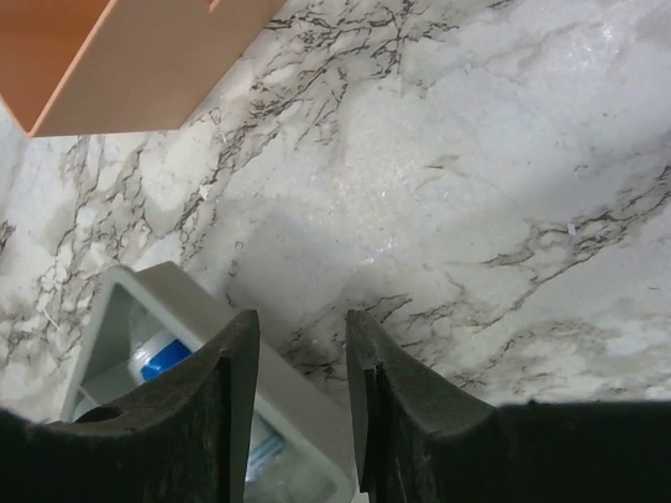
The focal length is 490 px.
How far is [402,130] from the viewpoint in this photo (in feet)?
0.729

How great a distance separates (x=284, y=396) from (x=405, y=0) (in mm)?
178

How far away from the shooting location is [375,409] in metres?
0.081

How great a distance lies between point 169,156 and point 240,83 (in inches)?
2.55

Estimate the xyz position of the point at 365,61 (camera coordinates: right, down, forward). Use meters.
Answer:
(0.013, -0.086, 0.221)

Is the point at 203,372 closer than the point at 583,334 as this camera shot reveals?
Yes

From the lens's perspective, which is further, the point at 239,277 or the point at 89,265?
the point at 89,265

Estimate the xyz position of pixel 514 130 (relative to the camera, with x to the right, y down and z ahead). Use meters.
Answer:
(0.074, -0.050, 0.203)

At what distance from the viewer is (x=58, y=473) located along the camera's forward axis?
0.040 meters

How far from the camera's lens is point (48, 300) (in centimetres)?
36.5

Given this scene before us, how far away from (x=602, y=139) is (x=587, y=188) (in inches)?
0.77

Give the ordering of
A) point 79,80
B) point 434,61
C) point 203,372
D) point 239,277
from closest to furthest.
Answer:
1. point 203,372
2. point 79,80
3. point 434,61
4. point 239,277

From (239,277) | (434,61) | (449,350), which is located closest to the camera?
(434,61)

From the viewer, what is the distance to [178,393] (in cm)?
8.2

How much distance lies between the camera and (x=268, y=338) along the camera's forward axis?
0.283m

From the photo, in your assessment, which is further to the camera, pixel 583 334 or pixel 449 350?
pixel 449 350

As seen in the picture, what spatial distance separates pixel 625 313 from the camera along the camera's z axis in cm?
20.2

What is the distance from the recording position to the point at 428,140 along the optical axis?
21.8 cm

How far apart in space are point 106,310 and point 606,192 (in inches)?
8.88

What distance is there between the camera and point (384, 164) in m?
0.229

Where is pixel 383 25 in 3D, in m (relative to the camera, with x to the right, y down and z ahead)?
(0.021, -0.099, 0.214)

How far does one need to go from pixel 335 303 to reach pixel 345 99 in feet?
0.339

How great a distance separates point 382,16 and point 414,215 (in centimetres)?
8.9
